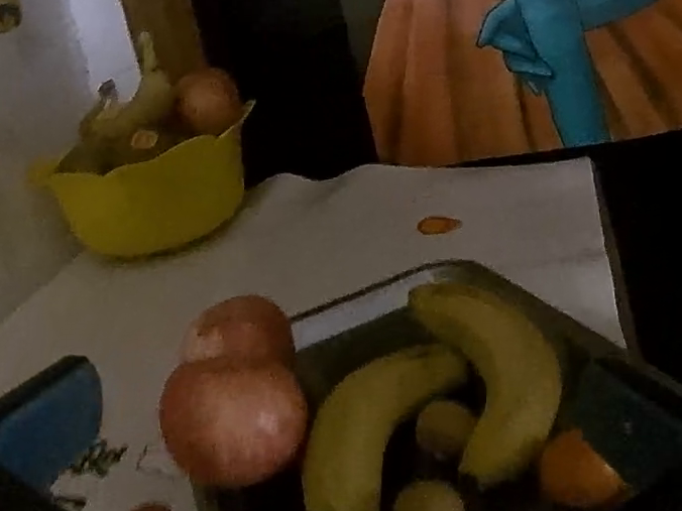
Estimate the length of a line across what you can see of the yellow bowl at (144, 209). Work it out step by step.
Actual span ≈ 16.7 cm
Edges: (65, 218), (242, 168)
Span in the image = sqrt((242 - 65)^2 + (218 - 168)^2) = 184 px
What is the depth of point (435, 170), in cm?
70.8
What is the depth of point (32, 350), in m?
0.53
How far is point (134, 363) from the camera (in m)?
0.48
